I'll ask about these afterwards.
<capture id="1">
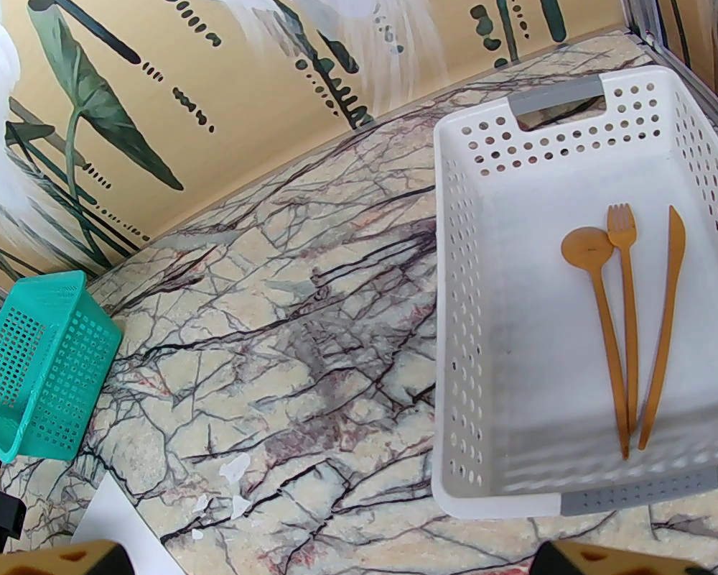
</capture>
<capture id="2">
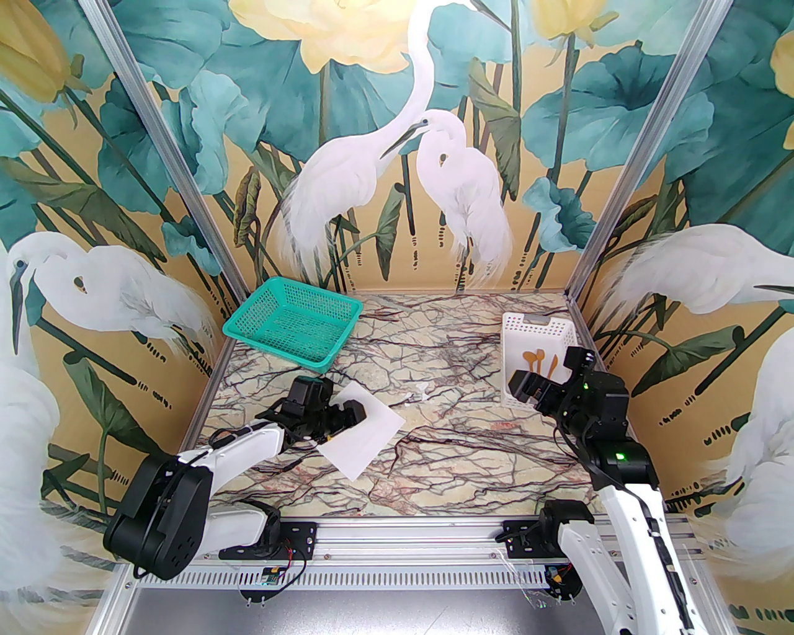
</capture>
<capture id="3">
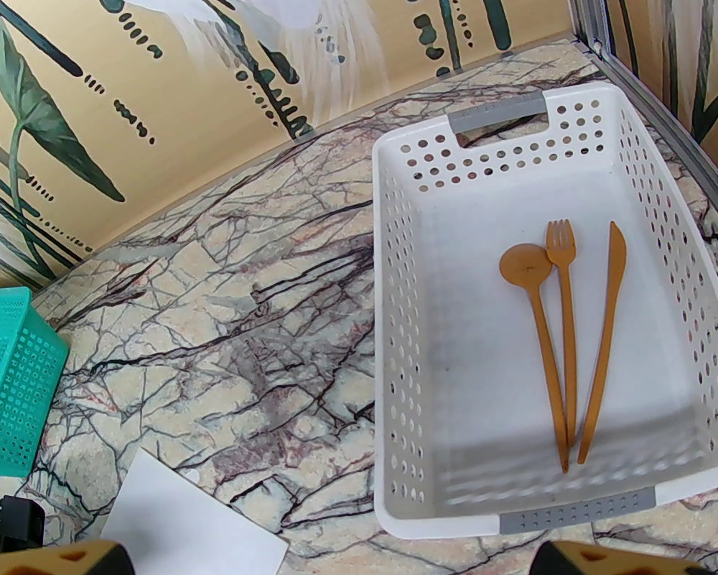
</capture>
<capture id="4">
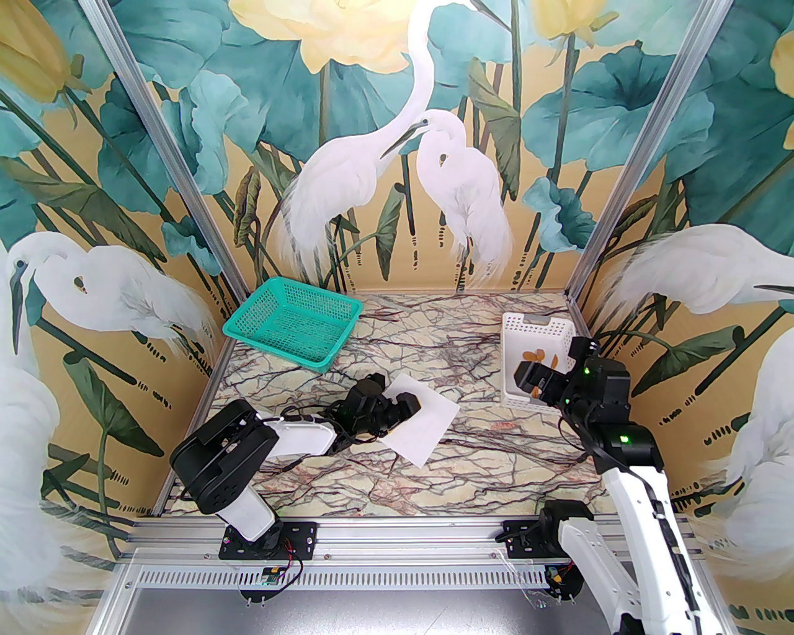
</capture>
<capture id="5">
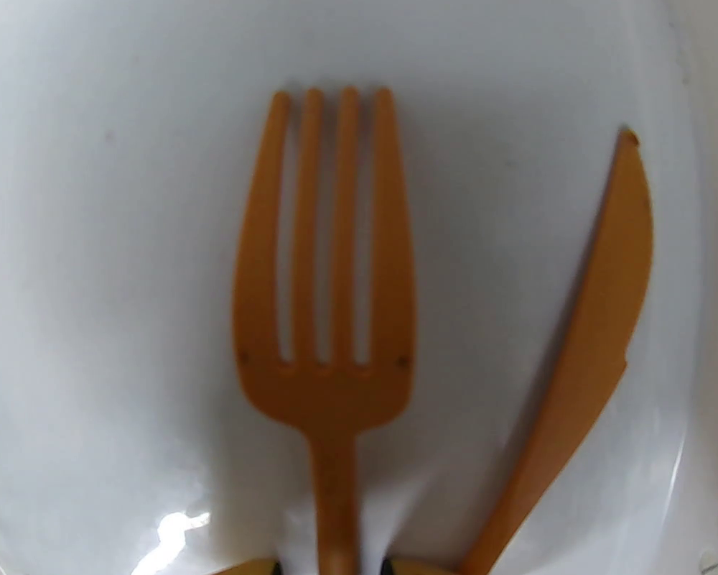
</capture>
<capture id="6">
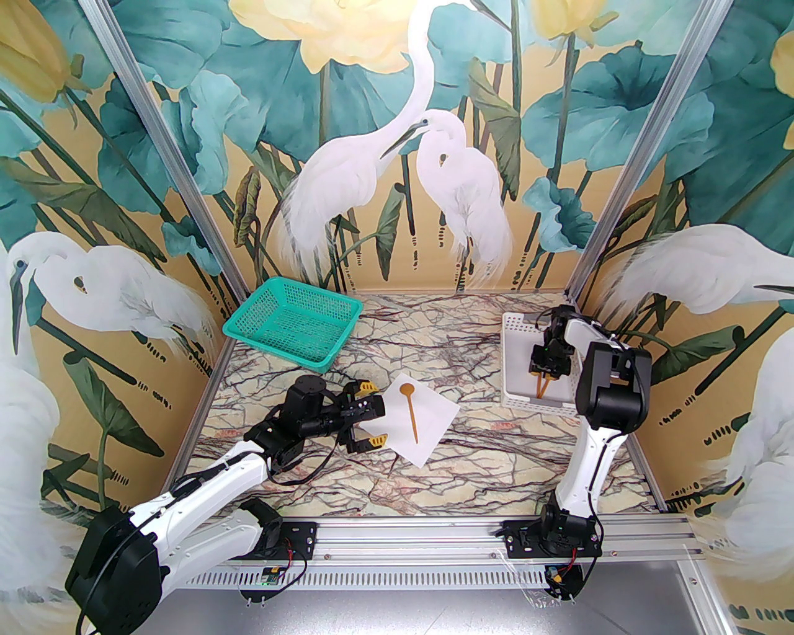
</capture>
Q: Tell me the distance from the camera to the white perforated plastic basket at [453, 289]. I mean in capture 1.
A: Relative to the camera, the white perforated plastic basket at [453, 289] sits at a depth of 29.2cm.
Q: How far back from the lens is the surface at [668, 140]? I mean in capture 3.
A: Judging by eye, the surface at [668, 140] is 35.8cm from the camera.
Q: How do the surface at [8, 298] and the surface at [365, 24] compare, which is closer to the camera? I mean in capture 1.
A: Between the surface at [8, 298] and the surface at [365, 24], the one closer to the camera is the surface at [365, 24].
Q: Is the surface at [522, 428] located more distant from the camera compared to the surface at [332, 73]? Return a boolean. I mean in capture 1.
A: false
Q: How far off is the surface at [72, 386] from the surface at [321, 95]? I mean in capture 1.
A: Measured point to point, the surface at [321, 95] and the surface at [72, 386] are 47.0cm apart.
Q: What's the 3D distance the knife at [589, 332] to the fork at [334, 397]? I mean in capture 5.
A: Measured in 3D, the distance from the knife at [589, 332] to the fork at [334, 397] is 4.2cm.
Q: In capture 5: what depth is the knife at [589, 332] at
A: The knife at [589, 332] has a depth from the camera of 7.0cm.
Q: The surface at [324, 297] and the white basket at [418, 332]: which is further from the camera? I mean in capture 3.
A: Between the surface at [324, 297] and the white basket at [418, 332], the one lying at greater depth is the surface at [324, 297].
